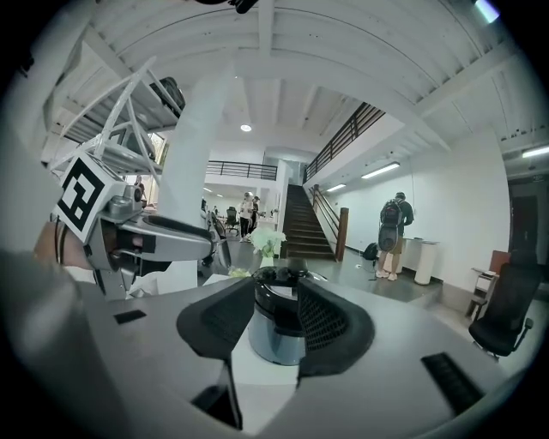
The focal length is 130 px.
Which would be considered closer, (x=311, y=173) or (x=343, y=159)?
(x=343, y=159)

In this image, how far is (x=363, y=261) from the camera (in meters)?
2.81

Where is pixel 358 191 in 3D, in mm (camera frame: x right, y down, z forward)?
(2778, -772, 3890)

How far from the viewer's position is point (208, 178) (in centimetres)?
618.7

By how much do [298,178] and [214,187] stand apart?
4533 millimetres

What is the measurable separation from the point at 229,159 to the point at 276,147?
262.6 centimetres

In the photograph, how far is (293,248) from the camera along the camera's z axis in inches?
117.54

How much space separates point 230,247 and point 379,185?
4342 mm

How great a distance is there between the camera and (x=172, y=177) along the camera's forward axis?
69.7cm

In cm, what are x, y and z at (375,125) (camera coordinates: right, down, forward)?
(179.3, -161.1, 172.8)

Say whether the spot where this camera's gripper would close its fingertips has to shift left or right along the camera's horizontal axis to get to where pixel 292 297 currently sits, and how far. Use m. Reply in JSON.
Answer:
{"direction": "right", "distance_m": 0.043}

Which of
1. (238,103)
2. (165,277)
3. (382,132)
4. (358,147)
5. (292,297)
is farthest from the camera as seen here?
(238,103)

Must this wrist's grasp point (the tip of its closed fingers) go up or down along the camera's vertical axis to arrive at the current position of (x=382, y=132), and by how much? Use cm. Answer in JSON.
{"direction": "up", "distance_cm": 143.1}

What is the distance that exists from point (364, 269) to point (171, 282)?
119.43 inches

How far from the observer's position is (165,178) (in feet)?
2.25

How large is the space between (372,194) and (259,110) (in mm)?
6175

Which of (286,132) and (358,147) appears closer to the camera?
(358,147)

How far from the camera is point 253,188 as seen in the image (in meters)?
6.58

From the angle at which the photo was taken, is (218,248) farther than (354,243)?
No

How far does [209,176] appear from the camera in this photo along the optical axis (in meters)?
6.19

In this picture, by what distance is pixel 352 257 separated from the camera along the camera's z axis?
3.06 meters

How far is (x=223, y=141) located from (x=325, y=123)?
5.45 metres

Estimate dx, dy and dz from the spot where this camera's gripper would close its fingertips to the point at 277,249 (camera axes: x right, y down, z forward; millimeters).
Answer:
(41, 680, 2603)

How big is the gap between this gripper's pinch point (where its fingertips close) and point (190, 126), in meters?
1.09

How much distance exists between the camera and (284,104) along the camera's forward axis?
16.072 feet

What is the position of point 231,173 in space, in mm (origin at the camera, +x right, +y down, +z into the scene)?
(-2321, -2134, 6387)

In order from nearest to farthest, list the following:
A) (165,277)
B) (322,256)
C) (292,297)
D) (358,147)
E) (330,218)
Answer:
1. (292,297)
2. (165,277)
3. (358,147)
4. (322,256)
5. (330,218)
